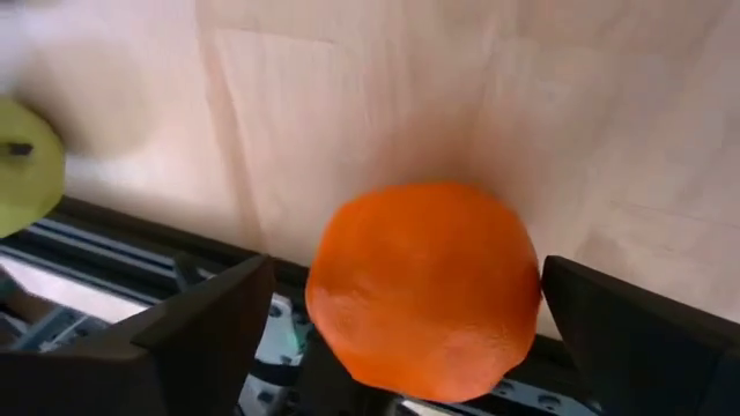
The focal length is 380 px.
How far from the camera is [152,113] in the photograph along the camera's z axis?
0.530 feet

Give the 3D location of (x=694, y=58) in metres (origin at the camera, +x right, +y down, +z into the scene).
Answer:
(0.081, -0.039, 0.094)

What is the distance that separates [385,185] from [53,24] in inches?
5.77

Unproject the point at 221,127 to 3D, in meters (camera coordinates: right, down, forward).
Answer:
(-0.063, -0.035, 0.155)

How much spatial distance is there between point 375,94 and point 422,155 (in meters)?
0.03

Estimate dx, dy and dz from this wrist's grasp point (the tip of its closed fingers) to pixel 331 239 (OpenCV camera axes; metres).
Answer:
(-0.023, -0.010, 0.005)

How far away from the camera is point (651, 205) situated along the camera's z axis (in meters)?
0.12

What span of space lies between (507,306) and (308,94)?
9.5cm

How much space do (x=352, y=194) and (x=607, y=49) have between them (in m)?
0.10

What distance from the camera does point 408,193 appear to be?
11.7 centimetres

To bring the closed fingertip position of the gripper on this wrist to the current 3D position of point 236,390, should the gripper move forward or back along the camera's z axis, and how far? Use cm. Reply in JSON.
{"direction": "back", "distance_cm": 2.4}

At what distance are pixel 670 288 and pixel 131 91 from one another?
228 millimetres

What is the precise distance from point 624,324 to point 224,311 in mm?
83

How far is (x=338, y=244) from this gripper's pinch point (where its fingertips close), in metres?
0.02

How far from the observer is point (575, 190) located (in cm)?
12.5

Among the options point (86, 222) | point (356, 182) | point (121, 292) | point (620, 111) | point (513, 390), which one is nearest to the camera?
point (620, 111)

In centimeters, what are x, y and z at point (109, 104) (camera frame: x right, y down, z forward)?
(-11.8, -4.8, 16.6)

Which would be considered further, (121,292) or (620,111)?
(121,292)

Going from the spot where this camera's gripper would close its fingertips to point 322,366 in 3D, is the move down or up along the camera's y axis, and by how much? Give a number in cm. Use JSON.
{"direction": "down", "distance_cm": 4.5}

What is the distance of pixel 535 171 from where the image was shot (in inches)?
4.95

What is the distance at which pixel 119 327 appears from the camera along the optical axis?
0.07 metres

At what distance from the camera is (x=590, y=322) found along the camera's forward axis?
86 mm

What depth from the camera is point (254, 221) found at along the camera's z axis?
7.35 inches

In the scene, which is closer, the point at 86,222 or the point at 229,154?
the point at 229,154

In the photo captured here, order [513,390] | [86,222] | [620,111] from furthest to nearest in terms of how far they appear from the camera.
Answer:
1. [86,222]
2. [513,390]
3. [620,111]

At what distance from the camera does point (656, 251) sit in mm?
131

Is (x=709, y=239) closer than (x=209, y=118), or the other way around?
(x=709, y=239)
